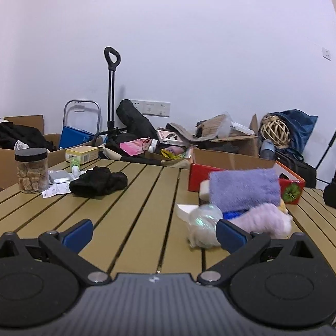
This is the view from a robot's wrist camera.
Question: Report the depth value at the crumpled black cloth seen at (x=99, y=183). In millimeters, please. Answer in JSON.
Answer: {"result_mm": 398}

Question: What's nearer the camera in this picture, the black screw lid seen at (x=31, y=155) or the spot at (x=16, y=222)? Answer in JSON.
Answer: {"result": "spot at (x=16, y=222)"}

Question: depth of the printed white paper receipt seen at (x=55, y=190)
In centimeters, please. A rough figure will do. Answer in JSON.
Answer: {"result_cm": 40}

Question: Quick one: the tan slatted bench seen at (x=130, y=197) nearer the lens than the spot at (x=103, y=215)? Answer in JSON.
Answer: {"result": false}

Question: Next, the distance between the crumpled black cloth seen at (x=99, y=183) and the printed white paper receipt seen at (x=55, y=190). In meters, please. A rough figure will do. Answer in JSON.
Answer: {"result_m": 0.12}

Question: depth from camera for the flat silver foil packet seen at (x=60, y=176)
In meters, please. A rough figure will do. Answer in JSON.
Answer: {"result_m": 0.47}

